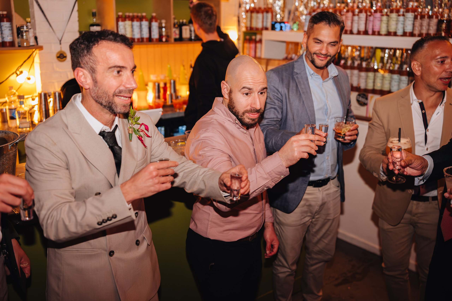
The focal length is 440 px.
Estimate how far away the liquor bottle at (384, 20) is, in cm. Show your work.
Edge pixels: (385, 8), (383, 35)
Physical size ≈ 19.9 cm
Size in pixels = √((385 − 383)² + (35 − 8)²) = 27 px
Depth = focal length × physical size / size in pixels = 440 × 19.9 / 27 = 324.3 cm
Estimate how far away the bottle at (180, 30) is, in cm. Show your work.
Edge pixels: (181, 19), (180, 40)
Physical size ≈ 18.1 cm
Size in pixels = √((181 − 180)² + (40 − 19)²) = 21 px
Depth = focal length × physical size / size in pixels = 440 × 18.1 / 21 = 379.2 cm
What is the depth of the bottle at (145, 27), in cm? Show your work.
Edge pixels: (144, 12), (145, 42)
Physical size ≈ 23.9 cm
Size in pixels = √((145 − 144)² + (42 − 12)²) = 30 px
Depth = focal length × physical size / size in pixels = 440 × 23.9 / 30 = 350.5 cm
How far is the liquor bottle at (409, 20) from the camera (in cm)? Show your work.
Edge pixels: (410, 0), (408, 36)
Physical size ≈ 25.7 cm
Size in pixels = √((410 − 408)² + (36 − 0)²) = 36 px
Depth = focal length × physical size / size in pixels = 440 × 25.7 / 36 = 314.1 cm
